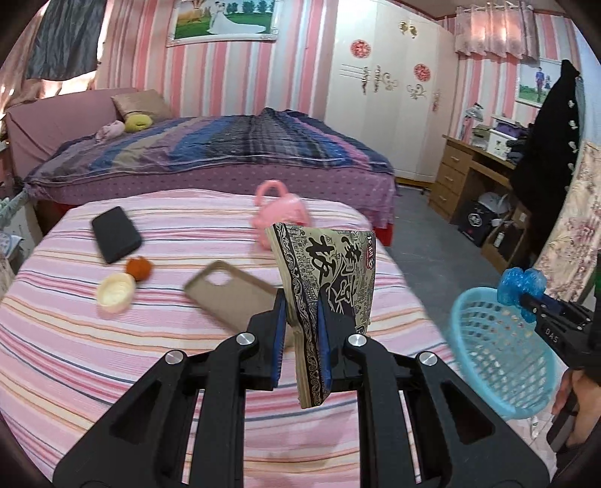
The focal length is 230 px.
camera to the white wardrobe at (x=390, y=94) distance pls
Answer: 1933 mm
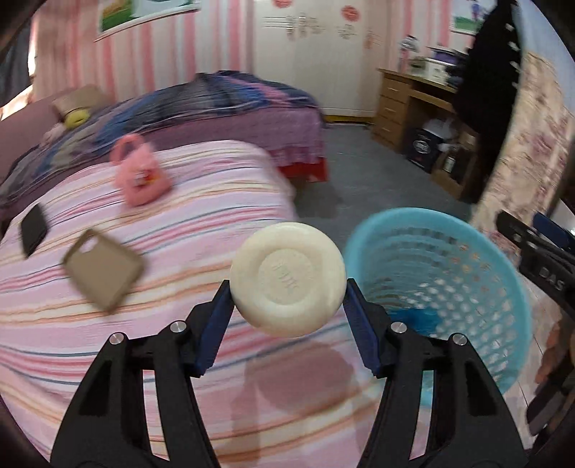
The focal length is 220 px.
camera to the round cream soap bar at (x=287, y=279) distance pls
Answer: 100 mm
